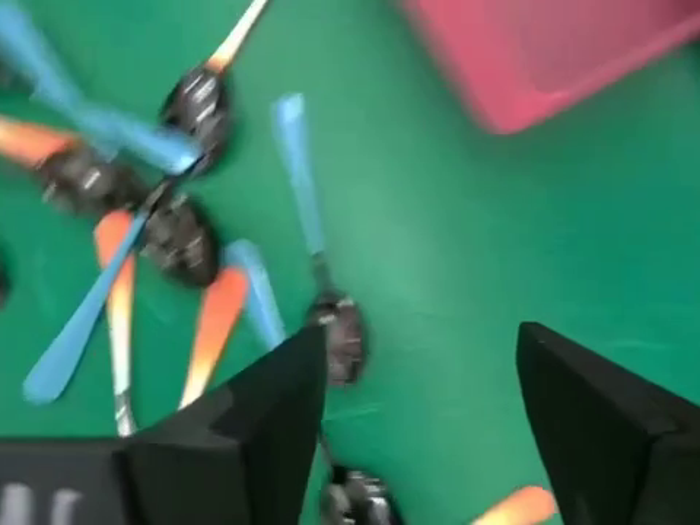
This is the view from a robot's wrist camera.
the pink tray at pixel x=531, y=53 offset above or below gripper aim (wrist camera) (centimetres; positive means up)	+8
